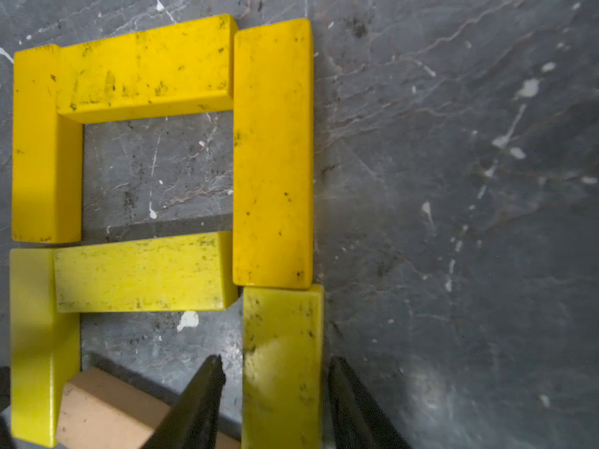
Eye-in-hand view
Prompt: Tell me the sideways offset of the yellow block seen at x=43, y=331 relative to the end effector. (Unit: cm) Just the number. Use signs: + is right.
Response: -11.4

Prompt: How far forward until the jaws are level with the yellow block seen at x=43, y=331, in cm? Just the number.
Response: 2.3

